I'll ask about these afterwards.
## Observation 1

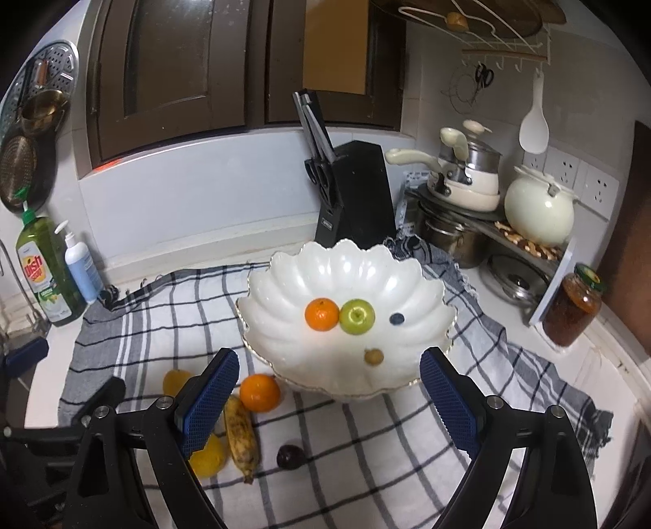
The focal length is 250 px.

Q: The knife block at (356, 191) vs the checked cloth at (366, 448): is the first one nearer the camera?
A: no
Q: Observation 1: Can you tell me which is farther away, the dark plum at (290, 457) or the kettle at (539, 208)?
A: kettle
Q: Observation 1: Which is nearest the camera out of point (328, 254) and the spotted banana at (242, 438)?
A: spotted banana at (242, 438)
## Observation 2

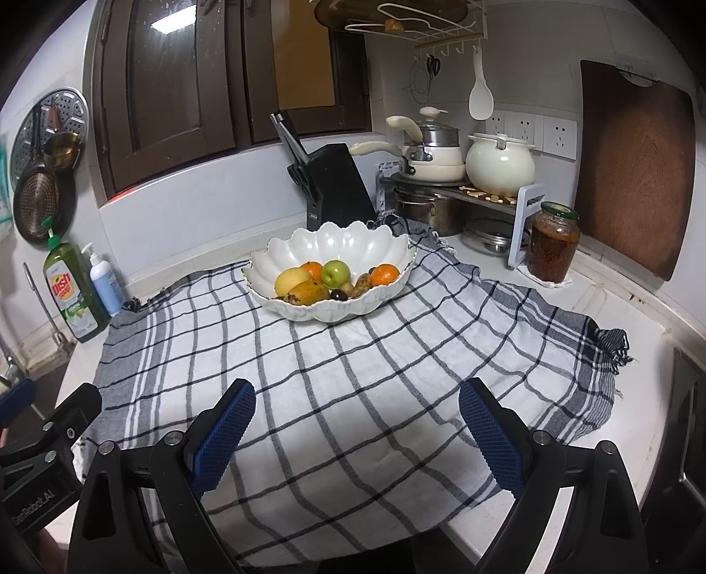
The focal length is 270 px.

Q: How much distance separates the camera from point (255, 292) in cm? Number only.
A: 36.3
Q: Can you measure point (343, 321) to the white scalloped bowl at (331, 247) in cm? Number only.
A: 20.5
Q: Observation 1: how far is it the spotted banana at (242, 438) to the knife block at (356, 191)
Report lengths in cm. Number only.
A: 41.6
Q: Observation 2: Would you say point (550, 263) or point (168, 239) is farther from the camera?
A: point (168, 239)
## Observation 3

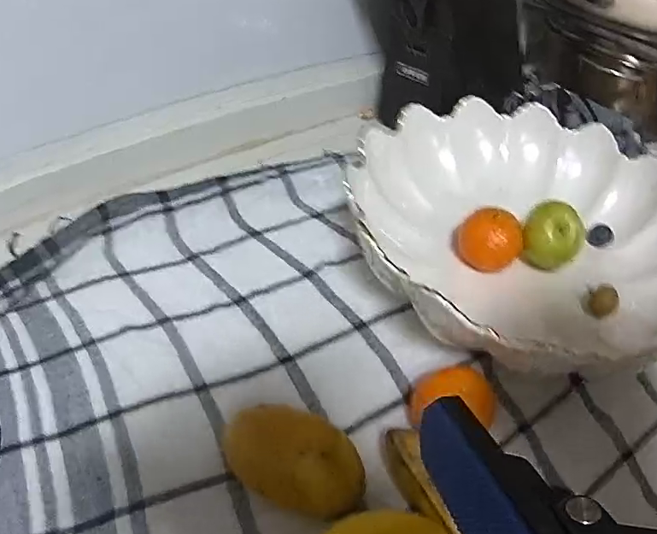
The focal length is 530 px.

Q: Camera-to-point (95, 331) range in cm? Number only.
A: 33.5
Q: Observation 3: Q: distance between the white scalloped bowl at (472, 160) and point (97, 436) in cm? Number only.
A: 36.6
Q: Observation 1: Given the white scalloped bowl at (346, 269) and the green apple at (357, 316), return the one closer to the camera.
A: green apple
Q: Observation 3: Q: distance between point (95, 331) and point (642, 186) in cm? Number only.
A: 45.3
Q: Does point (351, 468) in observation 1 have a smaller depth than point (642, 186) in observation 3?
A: yes
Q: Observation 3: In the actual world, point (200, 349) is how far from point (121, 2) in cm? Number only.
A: 29.7
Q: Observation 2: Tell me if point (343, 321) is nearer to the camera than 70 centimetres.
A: yes
